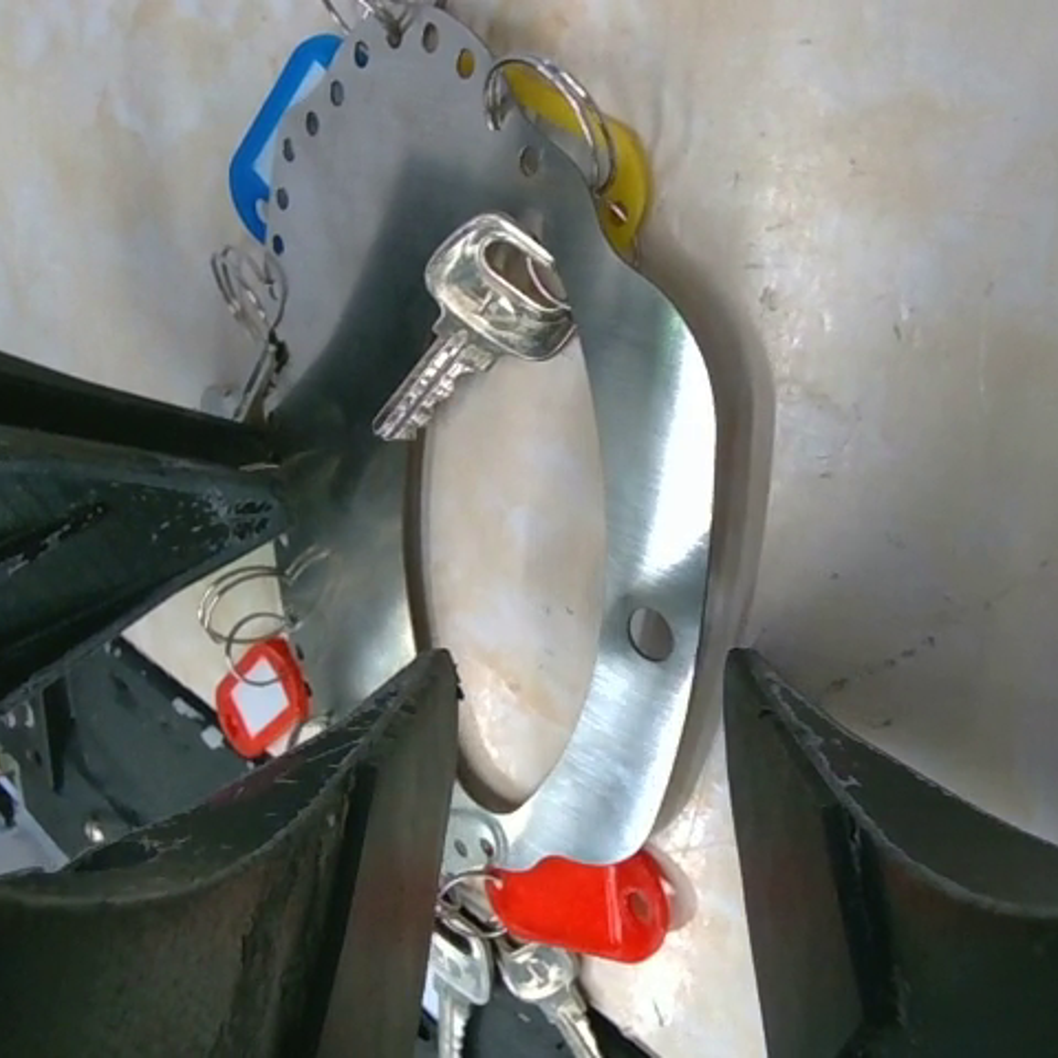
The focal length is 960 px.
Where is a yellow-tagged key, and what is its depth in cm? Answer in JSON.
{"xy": [627, 188], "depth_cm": 14.1}
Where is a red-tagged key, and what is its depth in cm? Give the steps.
Pixel: (580, 909)
Endpoints: (575, 863), (581, 953)
Size in pixels = √((581 - 575)² + (953 - 863)²) = 90 px
Actual size ≈ 1.8 cm
Depth = focal length × actual size / size in pixels = 960 × 1.8 / 90 = 19.2 cm
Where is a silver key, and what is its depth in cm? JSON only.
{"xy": [503, 320], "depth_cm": 15.6}
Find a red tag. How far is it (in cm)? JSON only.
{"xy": [263, 695], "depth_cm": 24.5}
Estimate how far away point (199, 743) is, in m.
0.28
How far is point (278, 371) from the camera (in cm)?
20.4
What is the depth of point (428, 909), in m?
0.12
